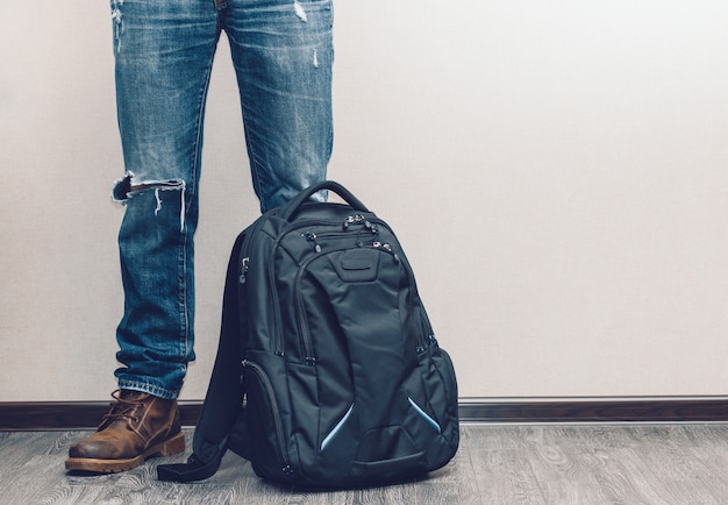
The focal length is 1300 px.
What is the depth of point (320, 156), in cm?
223.2
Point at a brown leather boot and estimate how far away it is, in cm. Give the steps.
Location: (129, 434)
Opposite edges: (66, 466), (177, 412)
Size in pixels = sqrt((177 - 66)^2 + (466 - 412)^2) = 123 px
Actual size ≈ 21.0 cm
Distance = focal length * actual size / size in pixels = 1300 * 21.0 / 123 = 222.0 cm
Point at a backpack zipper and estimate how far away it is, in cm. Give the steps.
Location: (273, 412)
Opposite edges: (256, 363), (291, 474)
Size in pixels = sqrt((291 - 256)^2 + (474 - 363)^2) = 116 px
Actual size ≈ 18.3 cm
Distance = focal length * actual size / size in pixels = 1300 * 18.3 / 116 = 205.1 cm
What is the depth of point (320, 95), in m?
2.213
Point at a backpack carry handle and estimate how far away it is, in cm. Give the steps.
Location: (313, 191)
Opposite edges: (283, 207), (357, 198)
Size in pixels = sqrt((357 - 283)^2 + (207 - 198)^2) = 75 px
Actual size ≈ 12.4 cm
Distance = focal length * actual size / size in pixels = 1300 * 12.4 / 75 = 214.9 cm
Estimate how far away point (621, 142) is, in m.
2.470
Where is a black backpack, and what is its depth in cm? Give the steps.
Location: (326, 356)
Opposite edges: (316, 184), (333, 484)
Size in pixels = sqrt((333 - 316)^2 + (484 - 184)^2) = 300 px
Actual size ≈ 48.2 cm
Distance = focal length * actual size / size in pixels = 1300 * 48.2 / 300 = 208.9 cm
